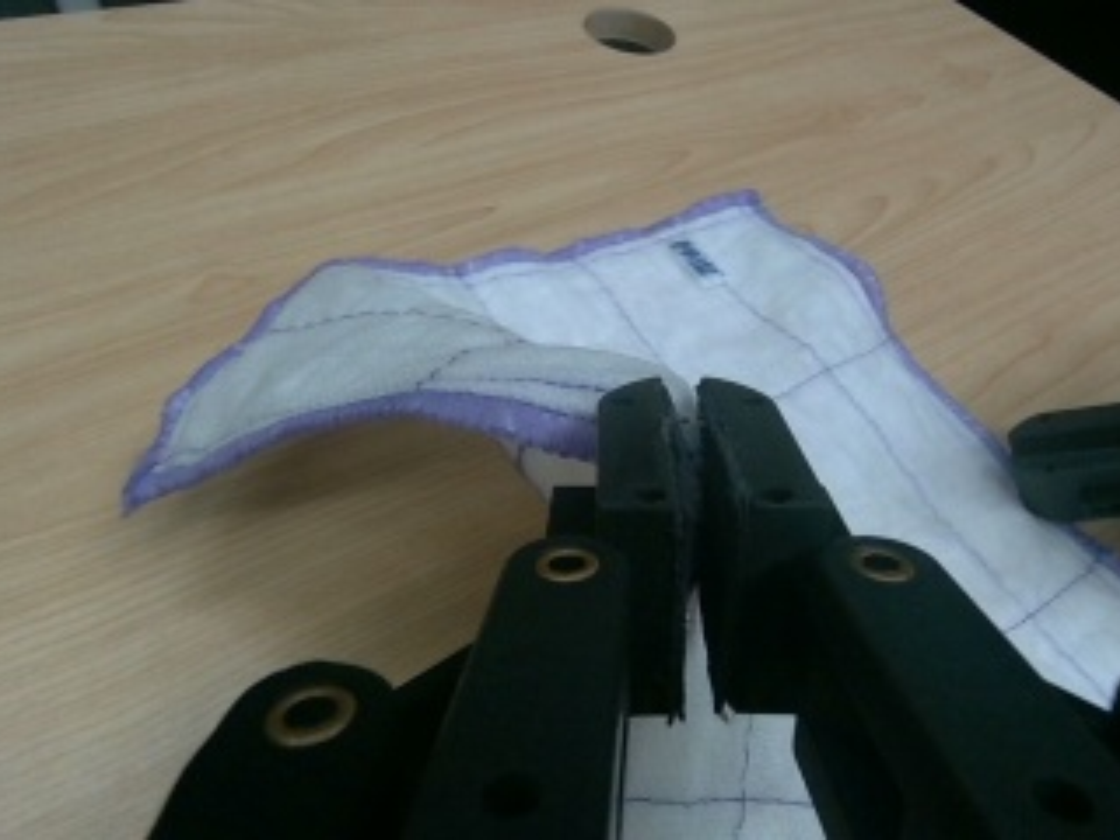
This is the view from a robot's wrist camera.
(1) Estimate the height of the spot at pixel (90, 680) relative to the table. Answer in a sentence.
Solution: It's 0 mm up.
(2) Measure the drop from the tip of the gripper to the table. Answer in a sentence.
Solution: The drop is 95 mm.
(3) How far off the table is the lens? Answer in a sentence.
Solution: The camera is at 187 mm.
